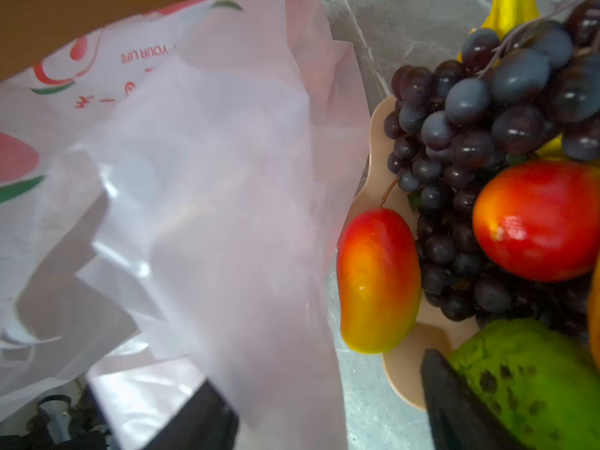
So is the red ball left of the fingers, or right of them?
Right
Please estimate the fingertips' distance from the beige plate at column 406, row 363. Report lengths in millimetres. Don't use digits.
Seventy-nine millimetres
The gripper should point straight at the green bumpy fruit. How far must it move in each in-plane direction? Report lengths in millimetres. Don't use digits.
Right by seventy-one millimetres / down by four millimetres
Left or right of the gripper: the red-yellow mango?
Right
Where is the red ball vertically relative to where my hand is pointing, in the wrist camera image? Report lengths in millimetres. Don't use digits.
Up by forty-four millimetres
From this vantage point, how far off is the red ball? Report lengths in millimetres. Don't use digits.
Ninety-seven millimetres
